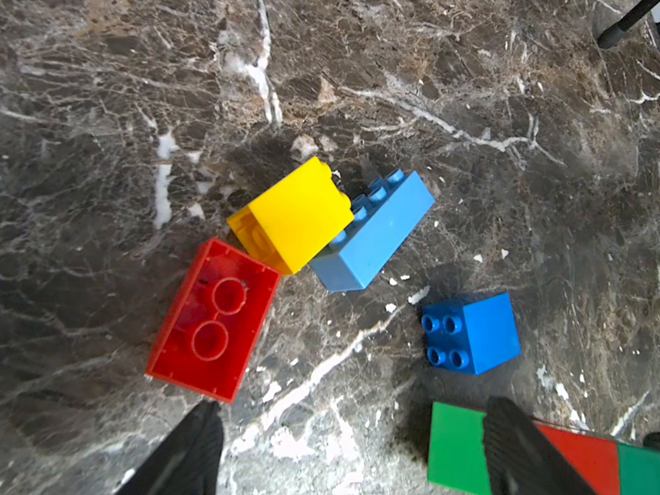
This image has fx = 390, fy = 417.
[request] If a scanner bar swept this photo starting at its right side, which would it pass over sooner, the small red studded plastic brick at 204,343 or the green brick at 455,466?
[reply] the green brick
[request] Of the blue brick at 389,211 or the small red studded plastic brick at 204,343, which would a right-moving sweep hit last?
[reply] the blue brick
